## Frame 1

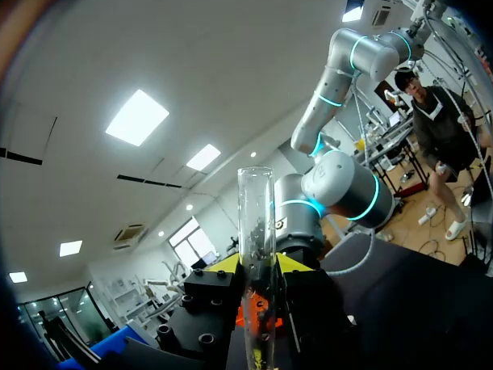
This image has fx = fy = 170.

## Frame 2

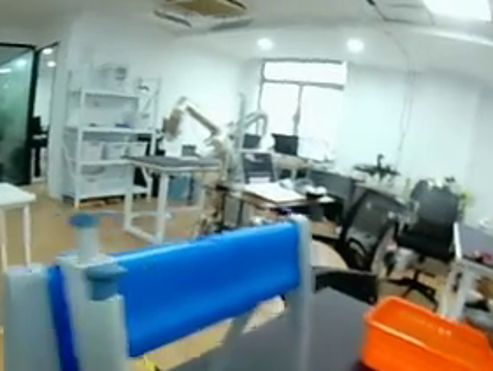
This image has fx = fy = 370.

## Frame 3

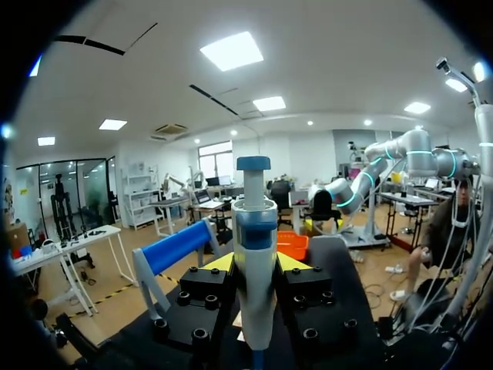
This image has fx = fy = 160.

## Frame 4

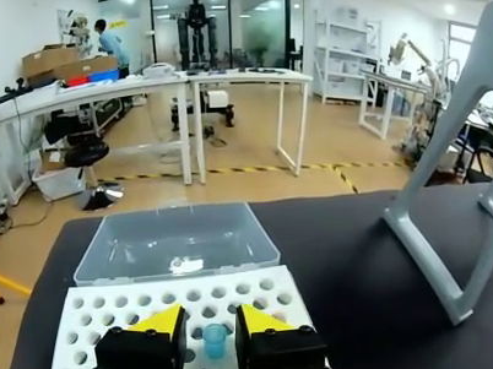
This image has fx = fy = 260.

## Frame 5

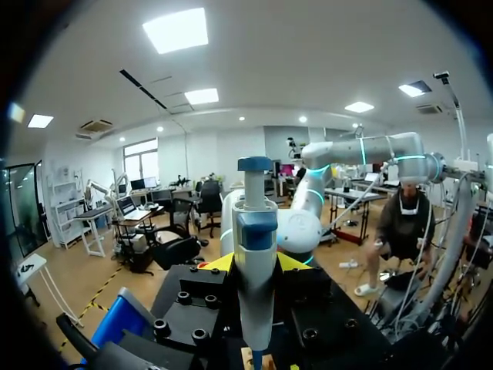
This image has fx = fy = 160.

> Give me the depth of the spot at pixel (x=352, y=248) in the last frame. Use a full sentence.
Measured from the camera, the spot at pixel (x=352, y=248) in the last frame is 1.95m away.
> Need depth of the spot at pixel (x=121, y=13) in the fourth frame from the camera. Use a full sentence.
Judging by eye, the spot at pixel (x=121, y=13) in the fourth frame is 4.19m from the camera.
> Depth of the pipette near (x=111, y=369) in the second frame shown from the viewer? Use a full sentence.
The depth at the pipette near (x=111, y=369) in the second frame shown is 0.17m.
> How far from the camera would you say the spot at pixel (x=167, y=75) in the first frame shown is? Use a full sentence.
The spot at pixel (x=167, y=75) in the first frame shown appears at a camera distance of 1.34m.
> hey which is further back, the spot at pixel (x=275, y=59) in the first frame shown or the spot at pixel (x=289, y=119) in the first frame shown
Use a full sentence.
Between the spot at pixel (x=275, y=59) in the first frame shown and the spot at pixel (x=289, y=119) in the first frame shown, the greater distance from the camera belongs to the spot at pixel (x=289, y=119) in the first frame shown.
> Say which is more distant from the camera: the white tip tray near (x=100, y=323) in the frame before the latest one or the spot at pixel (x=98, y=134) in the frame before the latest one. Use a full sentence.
Of the two, the white tip tray near (x=100, y=323) in the frame before the latest one and the spot at pixel (x=98, y=134) in the frame before the latest one, the farther is the spot at pixel (x=98, y=134) in the frame before the latest one.
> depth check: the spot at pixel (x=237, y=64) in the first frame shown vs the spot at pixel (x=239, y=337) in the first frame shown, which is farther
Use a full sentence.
Of the spot at pixel (x=237, y=64) in the first frame shown and the spot at pixel (x=239, y=337) in the first frame shown, the more remote from the camera is the spot at pixel (x=237, y=64) in the first frame shown.
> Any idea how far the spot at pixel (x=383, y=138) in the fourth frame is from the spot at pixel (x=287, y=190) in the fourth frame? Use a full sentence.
The estimated distance from the spot at pixel (x=287, y=190) in the fourth frame to the spot at pixel (x=383, y=138) in the fourth frame is 1.88m.
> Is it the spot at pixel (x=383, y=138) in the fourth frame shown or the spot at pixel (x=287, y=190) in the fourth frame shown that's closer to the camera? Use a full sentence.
Measured from the camera, the closer of the spot at pixel (x=383, y=138) in the fourth frame shown and the spot at pixel (x=287, y=190) in the fourth frame shown is the spot at pixel (x=287, y=190) in the fourth frame shown.
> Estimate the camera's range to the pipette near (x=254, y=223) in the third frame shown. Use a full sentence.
The depth of the pipette near (x=254, y=223) in the third frame shown is 0.07m.
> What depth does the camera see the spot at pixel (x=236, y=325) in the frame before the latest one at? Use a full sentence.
The z-distance from the camera to the spot at pixel (x=236, y=325) in the frame before the latest one is 0.10m.
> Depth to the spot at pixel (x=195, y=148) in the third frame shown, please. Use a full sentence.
Relative to the camera, the spot at pixel (x=195, y=148) in the third frame shown sits at a depth of 6.32m.
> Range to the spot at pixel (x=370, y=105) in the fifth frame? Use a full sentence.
The camera sees the spot at pixel (x=370, y=105) in the fifth frame at a depth of 2.86m.
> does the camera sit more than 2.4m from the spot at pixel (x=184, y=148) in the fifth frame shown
yes
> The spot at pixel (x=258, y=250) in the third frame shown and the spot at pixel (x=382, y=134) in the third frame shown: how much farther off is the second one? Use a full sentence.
From the viewpoint, the spot at pixel (x=382, y=134) in the third frame shown is farther than the spot at pixel (x=258, y=250) in the third frame shown by approximately 4.26m.
